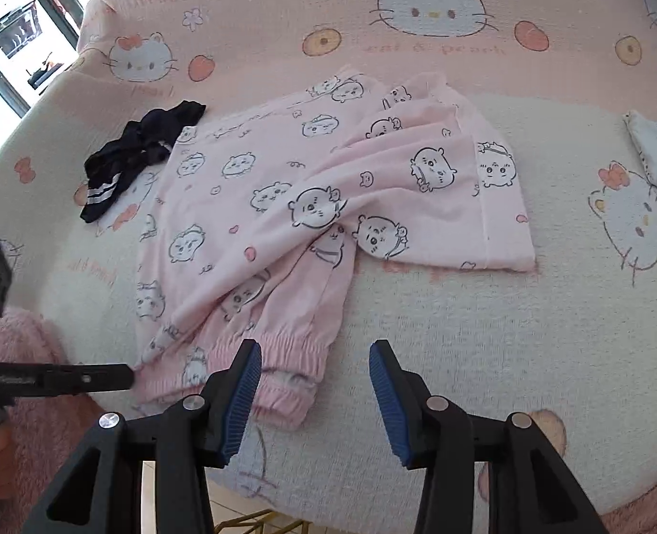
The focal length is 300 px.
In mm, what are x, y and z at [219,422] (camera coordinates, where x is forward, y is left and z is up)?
(69, 29, -42)

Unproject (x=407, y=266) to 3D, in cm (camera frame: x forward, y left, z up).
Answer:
(19.5, -5.3, 0.0)

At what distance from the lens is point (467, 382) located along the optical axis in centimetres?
14.9

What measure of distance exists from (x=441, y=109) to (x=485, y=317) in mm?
203

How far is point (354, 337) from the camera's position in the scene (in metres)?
0.181

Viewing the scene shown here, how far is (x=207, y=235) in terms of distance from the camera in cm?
24.8

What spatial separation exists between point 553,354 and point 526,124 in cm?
23.1

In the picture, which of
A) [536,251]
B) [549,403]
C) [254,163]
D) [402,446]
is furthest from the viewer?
[254,163]

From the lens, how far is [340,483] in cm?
14.0

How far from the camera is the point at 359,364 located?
0.173 metres

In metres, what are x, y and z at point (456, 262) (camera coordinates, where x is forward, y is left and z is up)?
(0.184, -0.086, 0.003)

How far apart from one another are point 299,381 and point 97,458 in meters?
0.129

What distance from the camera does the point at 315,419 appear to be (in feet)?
0.536

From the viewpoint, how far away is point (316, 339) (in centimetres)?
17.8

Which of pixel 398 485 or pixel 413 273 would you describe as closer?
pixel 398 485

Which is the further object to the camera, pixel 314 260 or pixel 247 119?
pixel 247 119

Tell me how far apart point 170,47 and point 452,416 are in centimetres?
74.1

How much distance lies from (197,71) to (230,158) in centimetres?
38.2

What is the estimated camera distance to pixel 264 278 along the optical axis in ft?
0.657

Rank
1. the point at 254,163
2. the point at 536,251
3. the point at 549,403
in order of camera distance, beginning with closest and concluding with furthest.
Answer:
the point at 549,403
the point at 536,251
the point at 254,163

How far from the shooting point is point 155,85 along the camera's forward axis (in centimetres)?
50.4

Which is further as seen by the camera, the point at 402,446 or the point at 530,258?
the point at 530,258

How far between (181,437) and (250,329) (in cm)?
12.7
